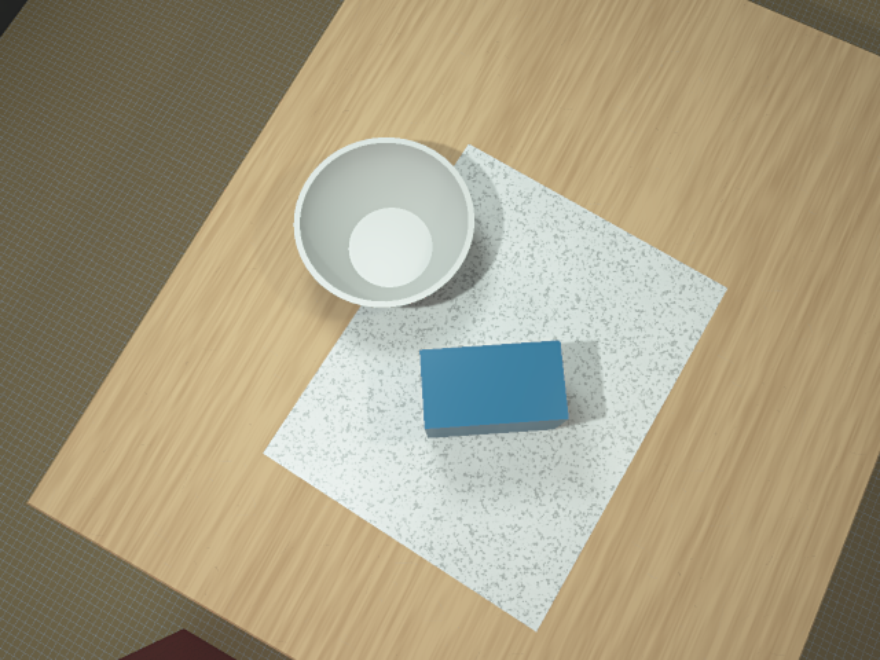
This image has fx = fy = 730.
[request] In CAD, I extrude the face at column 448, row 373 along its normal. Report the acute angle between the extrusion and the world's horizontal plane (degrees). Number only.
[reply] 90
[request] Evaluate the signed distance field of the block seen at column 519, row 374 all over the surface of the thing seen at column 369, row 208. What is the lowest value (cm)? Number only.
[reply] 4
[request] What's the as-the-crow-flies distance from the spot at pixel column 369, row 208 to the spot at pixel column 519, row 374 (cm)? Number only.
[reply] 22
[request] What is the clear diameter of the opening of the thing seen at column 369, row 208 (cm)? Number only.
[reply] 14
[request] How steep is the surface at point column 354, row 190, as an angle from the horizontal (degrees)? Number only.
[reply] 62
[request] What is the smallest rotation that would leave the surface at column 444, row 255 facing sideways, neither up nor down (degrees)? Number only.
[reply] 29
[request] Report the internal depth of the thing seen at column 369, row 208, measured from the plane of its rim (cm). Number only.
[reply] 6
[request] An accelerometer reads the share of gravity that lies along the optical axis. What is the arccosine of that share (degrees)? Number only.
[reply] 13
